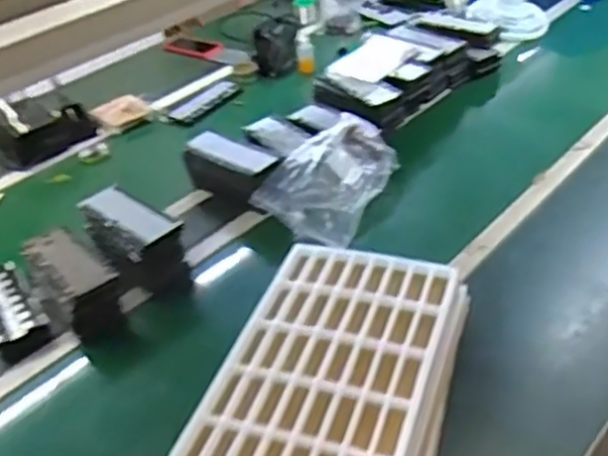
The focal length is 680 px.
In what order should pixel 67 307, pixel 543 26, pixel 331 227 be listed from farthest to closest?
pixel 543 26
pixel 331 227
pixel 67 307

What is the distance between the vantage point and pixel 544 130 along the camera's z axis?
1844mm

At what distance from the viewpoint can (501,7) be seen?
1.720 meters

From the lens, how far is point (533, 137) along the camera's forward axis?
1773mm

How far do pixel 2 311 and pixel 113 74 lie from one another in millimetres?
823

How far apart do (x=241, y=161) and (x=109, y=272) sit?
31.2 centimetres

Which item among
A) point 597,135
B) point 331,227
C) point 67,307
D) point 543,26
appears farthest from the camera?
point 543,26

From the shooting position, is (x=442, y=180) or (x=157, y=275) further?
(x=442, y=180)

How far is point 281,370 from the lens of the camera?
84.1 cm

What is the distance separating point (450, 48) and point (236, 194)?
649 millimetres

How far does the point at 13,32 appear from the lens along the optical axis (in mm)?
432

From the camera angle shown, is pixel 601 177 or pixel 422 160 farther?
pixel 422 160

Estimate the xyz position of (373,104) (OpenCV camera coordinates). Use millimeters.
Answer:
(138, -245, 1343)

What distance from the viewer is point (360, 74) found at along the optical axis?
153.4cm

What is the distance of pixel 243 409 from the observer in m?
0.798

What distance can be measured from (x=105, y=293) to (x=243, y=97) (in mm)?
759

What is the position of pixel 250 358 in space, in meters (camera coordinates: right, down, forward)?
(-0.068, 0.166, 0.860)

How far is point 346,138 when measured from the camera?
129.2 cm

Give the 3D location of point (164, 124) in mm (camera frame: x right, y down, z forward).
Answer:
(-325, -241, 1603)

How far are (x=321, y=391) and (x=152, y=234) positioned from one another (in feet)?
1.354

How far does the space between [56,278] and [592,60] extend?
74.14 inches

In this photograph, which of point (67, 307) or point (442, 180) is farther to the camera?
point (442, 180)

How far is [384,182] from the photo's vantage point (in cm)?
128.7
